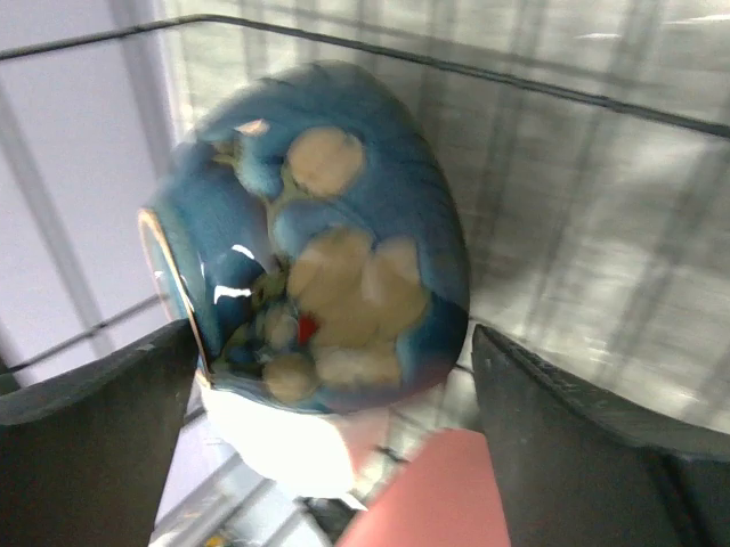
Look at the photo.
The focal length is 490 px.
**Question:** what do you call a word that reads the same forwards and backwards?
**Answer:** it's called a palindrome.

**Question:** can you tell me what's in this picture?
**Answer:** a shiny dark blue piece of dishware with tan shapes and a small red spot sits between two dark gripper fingers, with a white item just below it and thin dark wires around it.

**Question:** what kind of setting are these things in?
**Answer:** they're in what looks like a dark wire rack, with a pale grey surface behind it.

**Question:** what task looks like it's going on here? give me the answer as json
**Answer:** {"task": "handling dishware with a gripper, likely picking it up from or placing it in a wire rack"}

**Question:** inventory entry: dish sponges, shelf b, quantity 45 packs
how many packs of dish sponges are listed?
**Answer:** the entry lists 45 packs of dish sponges.

**Question:** What distance is the point at pixel column 329, row 229 from the camera at? Tell me briefly.
**Answer:** Looks like 5.0in.

**Question:** Which is at a greater distance from the camera, the spot at column 550, row 316 or the spot at column 66, row 287? Answer in a sentence.
**Answer:** The spot at column 66, row 287 is more distant.

